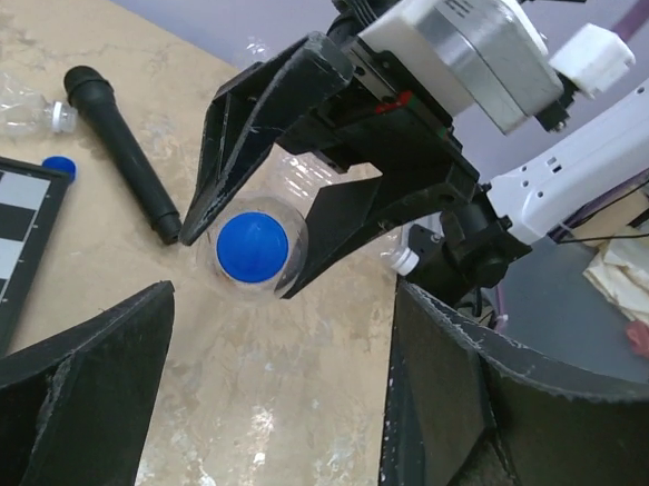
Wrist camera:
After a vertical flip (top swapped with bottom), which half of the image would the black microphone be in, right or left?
left
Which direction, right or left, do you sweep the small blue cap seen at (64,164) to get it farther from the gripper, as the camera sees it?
left
